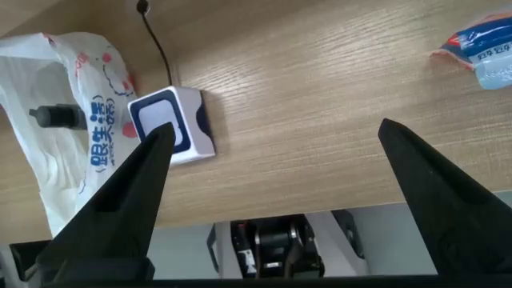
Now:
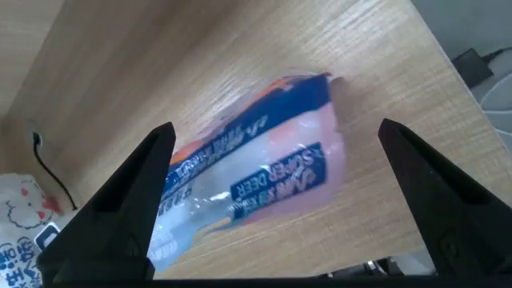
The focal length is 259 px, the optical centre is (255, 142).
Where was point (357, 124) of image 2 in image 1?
out of view
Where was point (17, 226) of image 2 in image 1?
[109, 85]
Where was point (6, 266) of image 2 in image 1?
[97, 119]
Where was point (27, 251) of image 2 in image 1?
[111, 115]
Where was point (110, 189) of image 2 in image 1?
on the gripper
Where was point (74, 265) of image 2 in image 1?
on the gripper
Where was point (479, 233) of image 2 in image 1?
on the gripper
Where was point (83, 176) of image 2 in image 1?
[194, 59]
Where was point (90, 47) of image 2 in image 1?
out of view
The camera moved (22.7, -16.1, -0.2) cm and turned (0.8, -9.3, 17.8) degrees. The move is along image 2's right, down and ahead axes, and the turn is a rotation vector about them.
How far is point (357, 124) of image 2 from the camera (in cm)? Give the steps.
In image 1: out of view, so can't triangulate
Estimated depth ~ 22.4 cm
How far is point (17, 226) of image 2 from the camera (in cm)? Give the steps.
In image 1: (109, 85)
Lens distortion: too large to triangulate
Estimated depth ~ 42.6 cm
